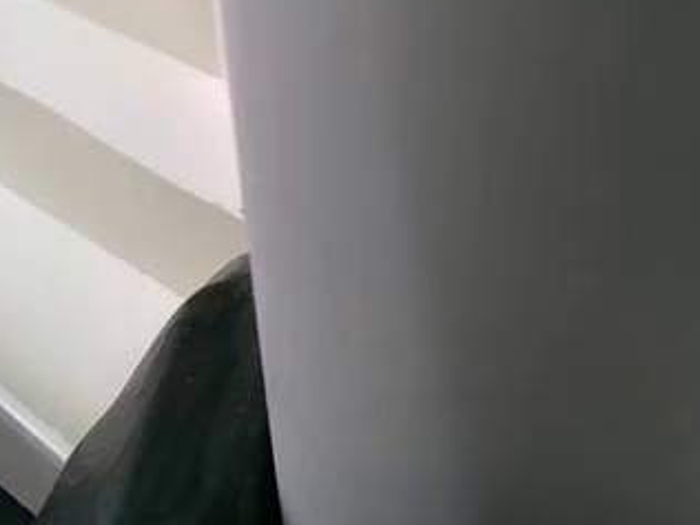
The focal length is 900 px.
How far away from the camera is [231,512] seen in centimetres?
5.8

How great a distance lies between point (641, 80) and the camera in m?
0.047

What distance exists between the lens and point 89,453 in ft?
0.204

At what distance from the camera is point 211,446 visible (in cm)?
6.0

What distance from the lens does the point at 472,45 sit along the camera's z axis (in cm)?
4.8

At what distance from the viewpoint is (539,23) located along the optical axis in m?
0.046
